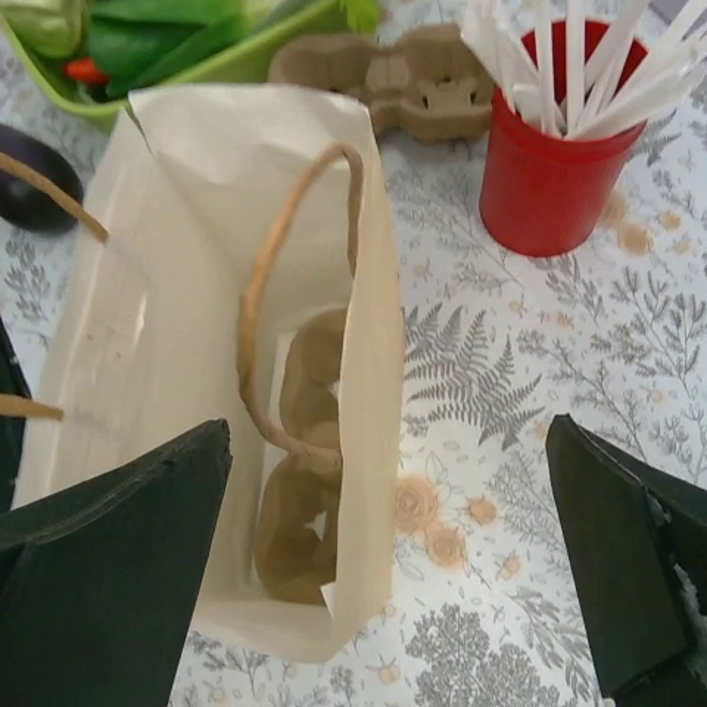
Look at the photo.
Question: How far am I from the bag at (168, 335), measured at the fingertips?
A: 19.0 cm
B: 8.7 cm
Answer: A

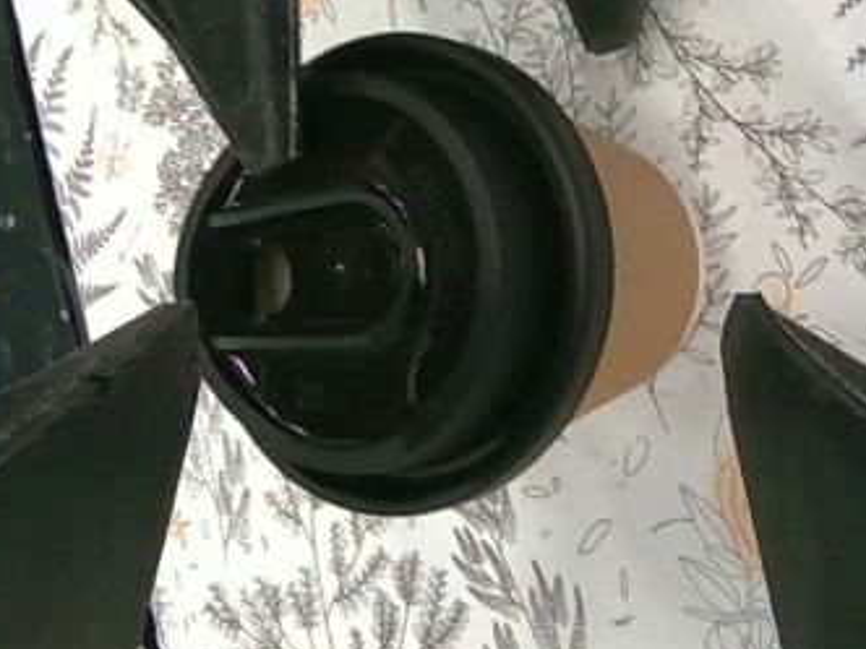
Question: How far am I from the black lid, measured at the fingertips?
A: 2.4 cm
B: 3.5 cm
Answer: A

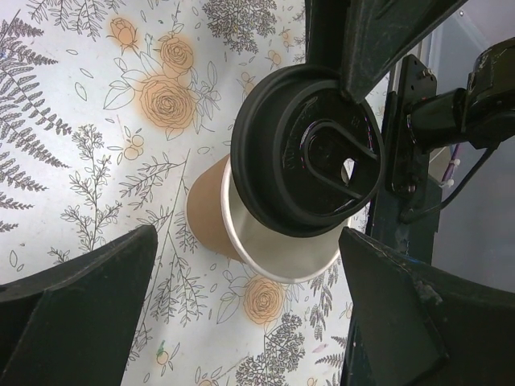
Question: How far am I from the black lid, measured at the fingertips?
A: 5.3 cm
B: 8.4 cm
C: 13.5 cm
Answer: A

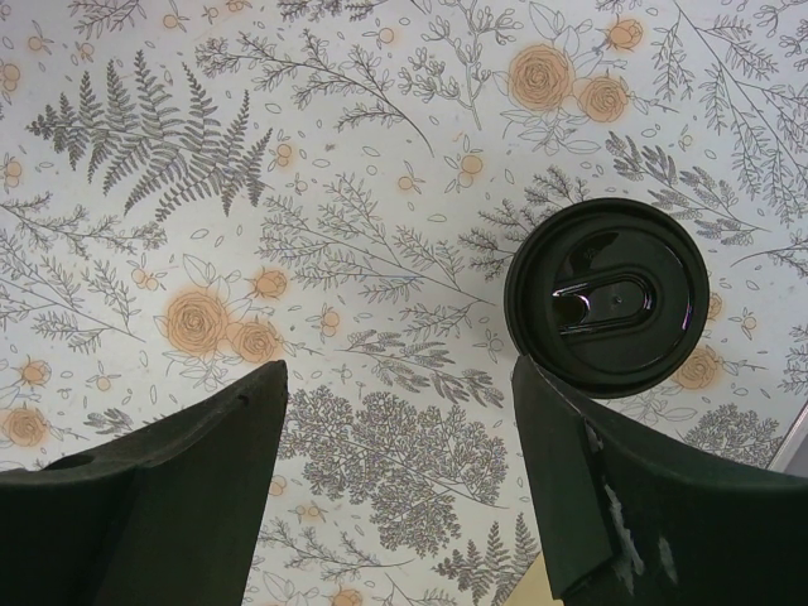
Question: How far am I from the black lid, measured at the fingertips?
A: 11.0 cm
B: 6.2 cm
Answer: A

